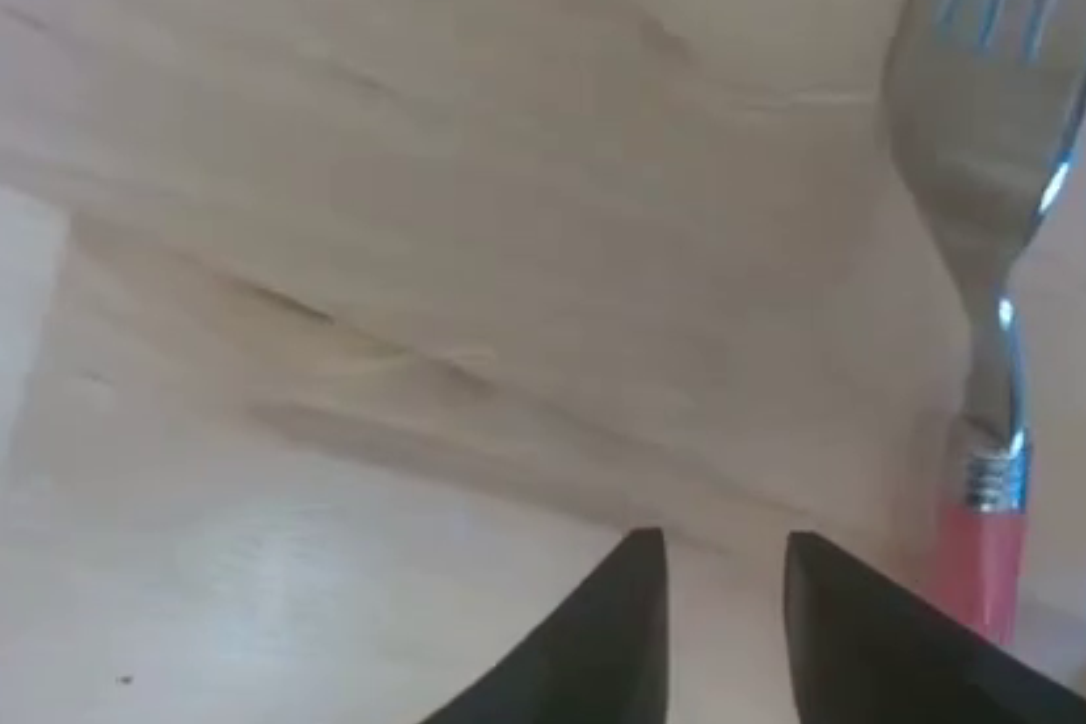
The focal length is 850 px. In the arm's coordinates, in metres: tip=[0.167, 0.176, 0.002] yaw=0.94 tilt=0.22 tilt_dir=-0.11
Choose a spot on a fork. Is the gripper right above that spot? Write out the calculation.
Fork: at (1011, 17)
Going straight down, the gripper lands at: (725, 501)
Error right in the image ≈ 0.030 m
Error up in the image ≈ 0.063 m
Image right, in the arm's axes = (cos(yaw), sin(yaw)) = (cos(0.94), sin(0.94)) = (0.590, 0.808)
Image up, in the arm's axes = (-sin(yaw), cos(yaw)) = (-0.808, 0.590)
Move = error right * image right + error up * image up = 0.030 * (0.590, 0.808) + 0.063 * (-0.808, 0.590) = (-0.033, 0.061) m
Goal = tip + move = (0.167, 0.176) + (-0.033, 0.061) = (0.134, 0.237) m
Distance to move = sqrt((-0.033)^2 + 0.061^2) = 0.069 m
Lined up (within 0.02 m)? 0.069 >= 0.02, so no
